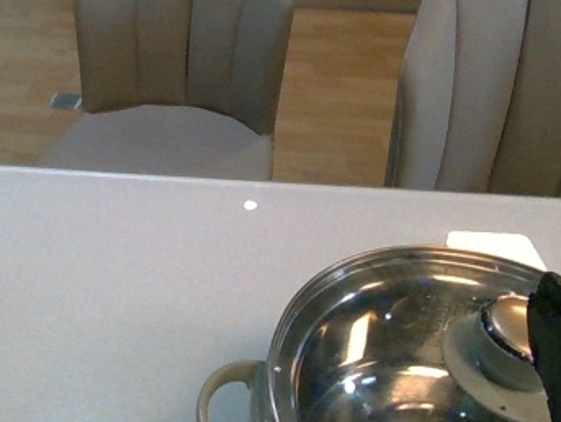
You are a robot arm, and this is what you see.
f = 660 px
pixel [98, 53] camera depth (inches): 55
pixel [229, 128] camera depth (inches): 58
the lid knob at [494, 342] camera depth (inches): 13
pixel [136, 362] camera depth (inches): 21
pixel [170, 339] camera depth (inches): 22
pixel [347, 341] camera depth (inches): 17
